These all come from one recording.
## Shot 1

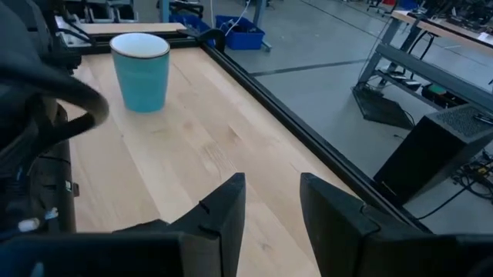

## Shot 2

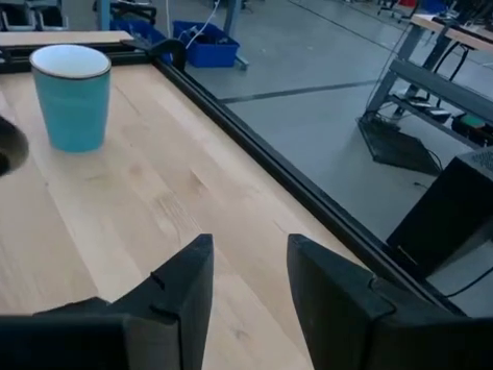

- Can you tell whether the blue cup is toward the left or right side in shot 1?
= left
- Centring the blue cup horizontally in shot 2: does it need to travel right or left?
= right
